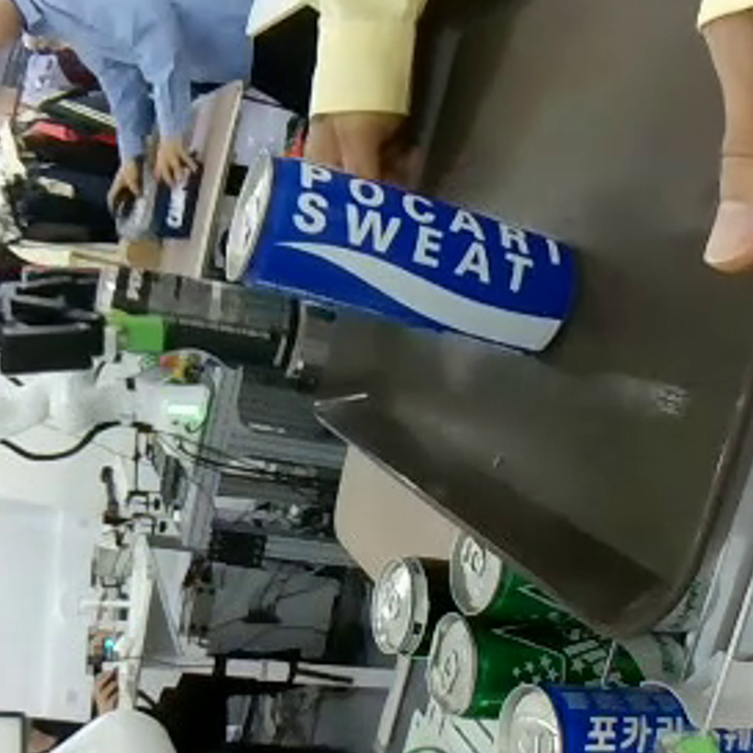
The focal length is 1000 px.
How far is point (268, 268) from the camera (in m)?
0.37
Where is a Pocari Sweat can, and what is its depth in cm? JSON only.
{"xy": [326, 238], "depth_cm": 36.9}
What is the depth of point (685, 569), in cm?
31.6
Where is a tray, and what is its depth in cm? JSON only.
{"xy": [591, 459], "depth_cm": 40.0}
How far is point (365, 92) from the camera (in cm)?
55.3
